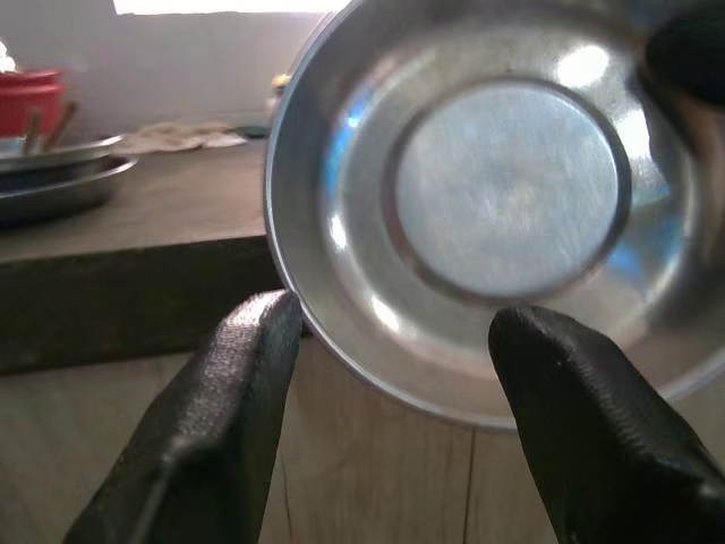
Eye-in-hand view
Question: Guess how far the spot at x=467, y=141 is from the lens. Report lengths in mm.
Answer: About 189 mm.

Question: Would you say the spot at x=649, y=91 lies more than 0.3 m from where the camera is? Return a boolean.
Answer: False

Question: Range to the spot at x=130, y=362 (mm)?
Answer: About 338 mm.

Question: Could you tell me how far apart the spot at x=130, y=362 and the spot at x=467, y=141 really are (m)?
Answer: About 0.288 m.

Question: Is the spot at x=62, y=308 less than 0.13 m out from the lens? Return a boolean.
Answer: False

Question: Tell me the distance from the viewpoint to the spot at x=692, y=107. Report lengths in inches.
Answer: About 6.4 in.

